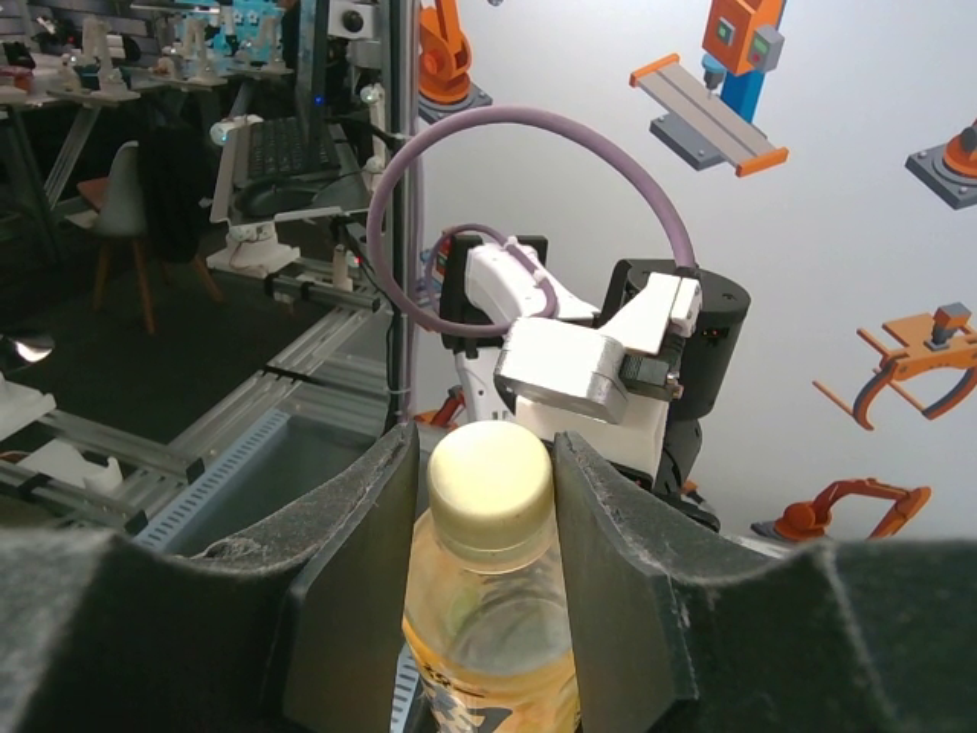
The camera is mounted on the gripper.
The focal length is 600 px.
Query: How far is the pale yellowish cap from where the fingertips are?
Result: about 1.5 cm
